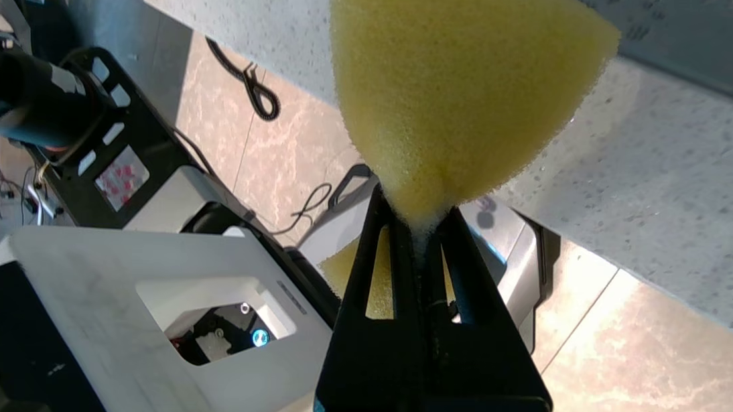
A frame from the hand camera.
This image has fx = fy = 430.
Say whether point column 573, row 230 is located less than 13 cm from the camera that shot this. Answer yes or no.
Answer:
no
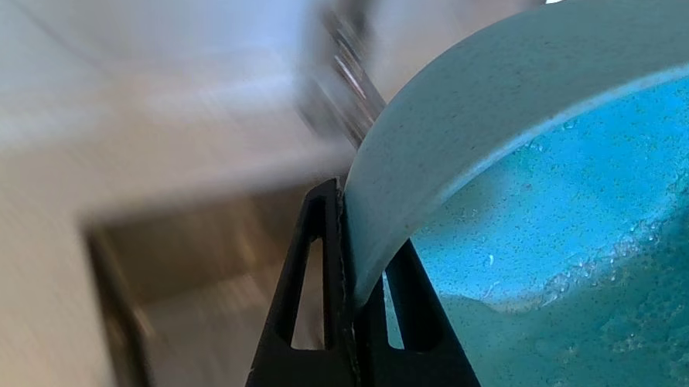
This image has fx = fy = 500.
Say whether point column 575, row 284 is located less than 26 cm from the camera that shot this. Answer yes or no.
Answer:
yes
